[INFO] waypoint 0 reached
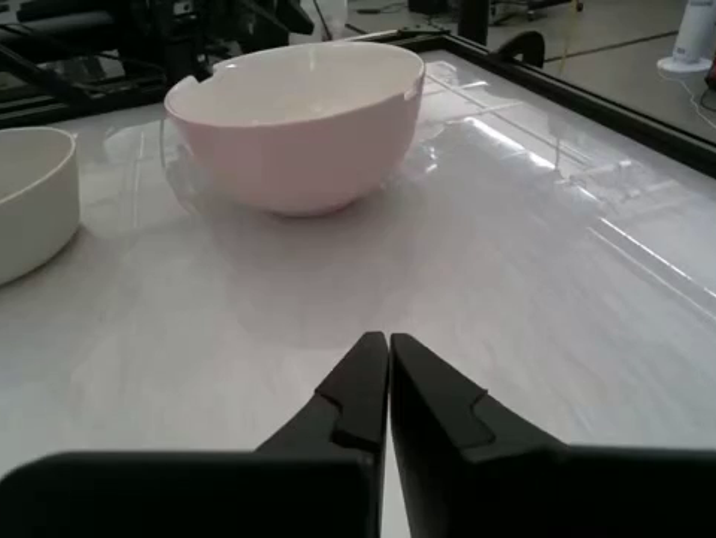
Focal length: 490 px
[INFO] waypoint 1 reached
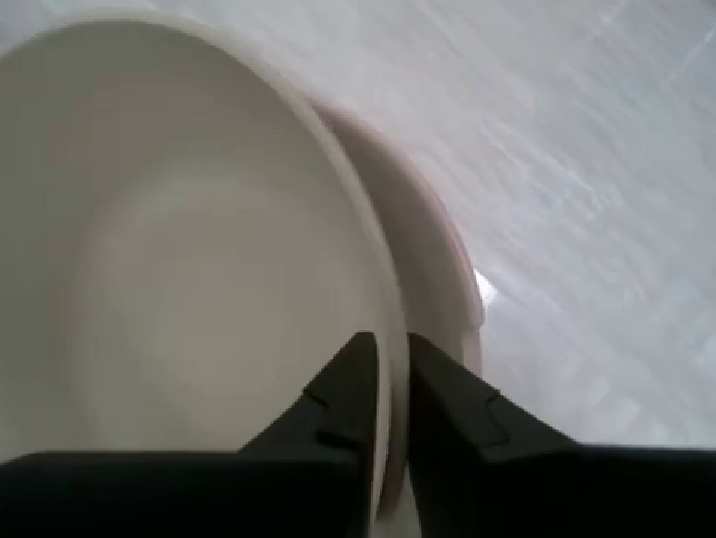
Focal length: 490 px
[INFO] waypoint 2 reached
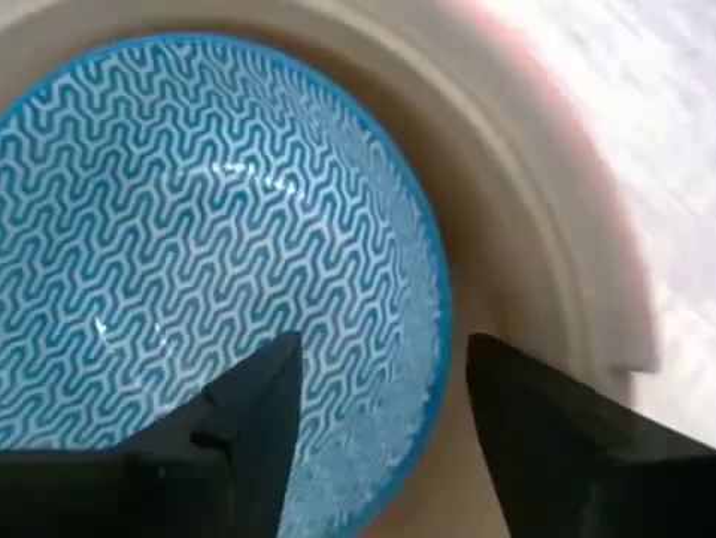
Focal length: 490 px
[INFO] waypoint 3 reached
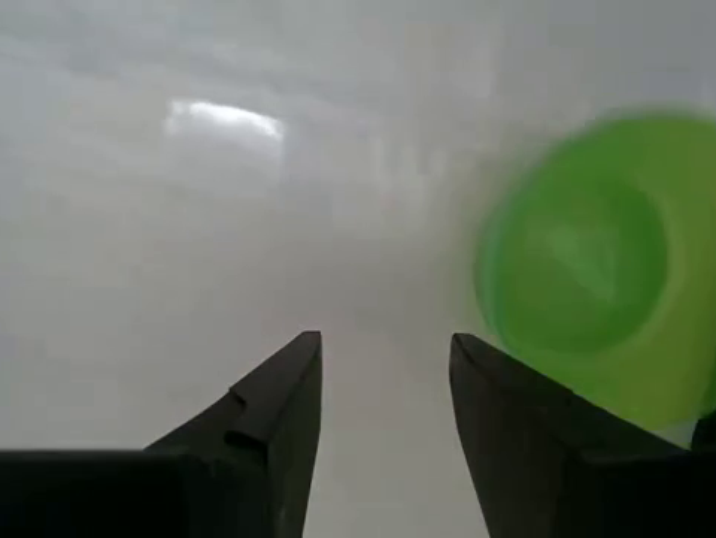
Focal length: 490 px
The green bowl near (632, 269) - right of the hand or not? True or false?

true

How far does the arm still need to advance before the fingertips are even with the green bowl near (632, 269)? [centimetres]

About 11.8 cm, forward only.

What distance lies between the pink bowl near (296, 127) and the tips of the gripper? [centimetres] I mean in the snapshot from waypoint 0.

20.9 cm, roughly.

